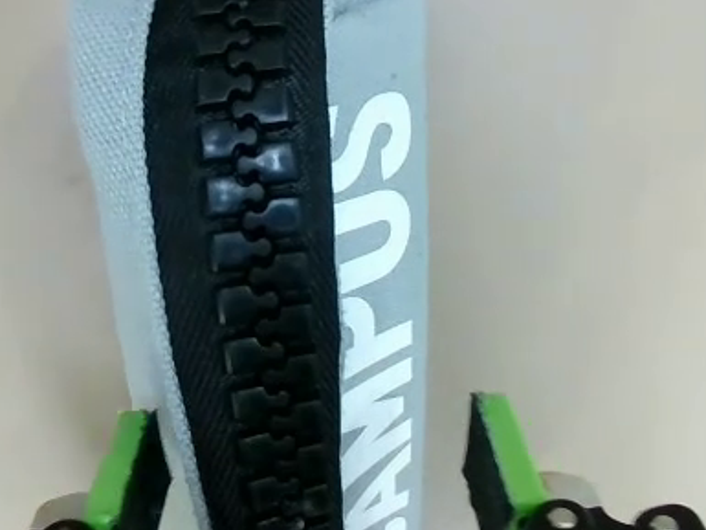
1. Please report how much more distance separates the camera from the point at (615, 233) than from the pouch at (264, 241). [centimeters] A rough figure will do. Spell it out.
ten centimetres
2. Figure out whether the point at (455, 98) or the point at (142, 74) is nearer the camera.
the point at (142, 74)
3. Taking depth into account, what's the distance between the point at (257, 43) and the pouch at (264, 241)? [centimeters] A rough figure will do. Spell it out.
three centimetres
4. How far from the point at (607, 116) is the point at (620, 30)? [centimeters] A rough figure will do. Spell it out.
three centimetres
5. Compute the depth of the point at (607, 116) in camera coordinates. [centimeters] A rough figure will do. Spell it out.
nineteen centimetres
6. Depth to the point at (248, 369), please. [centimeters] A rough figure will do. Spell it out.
eleven centimetres
